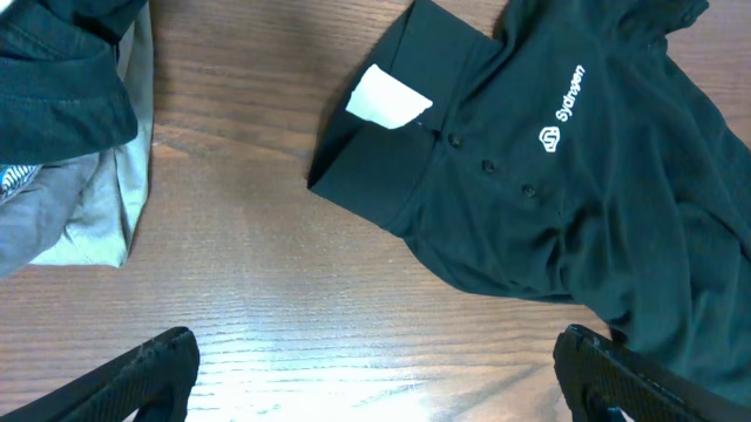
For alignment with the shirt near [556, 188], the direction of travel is right.
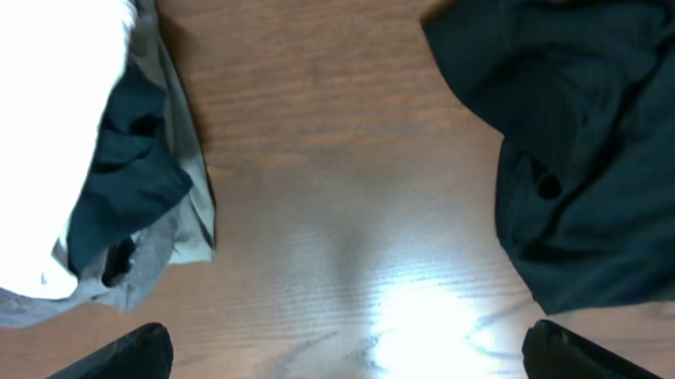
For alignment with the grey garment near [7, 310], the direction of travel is left.
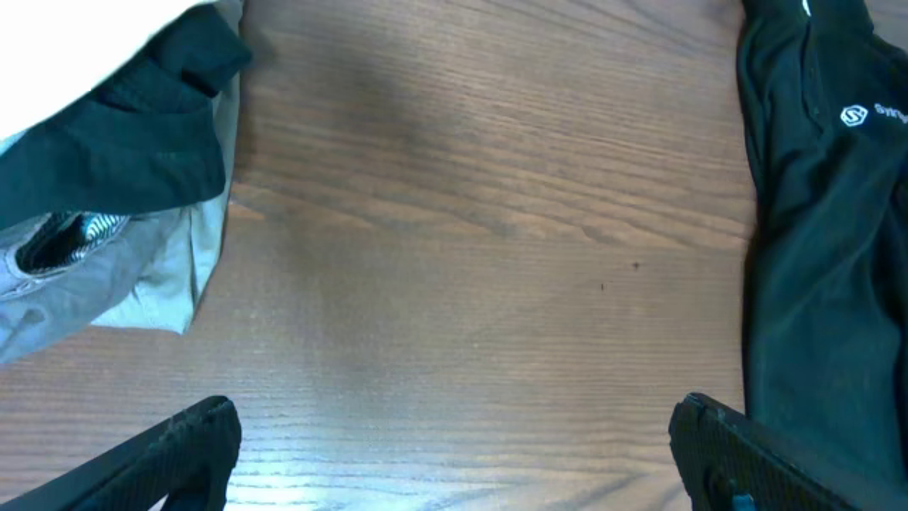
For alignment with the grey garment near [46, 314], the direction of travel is left.
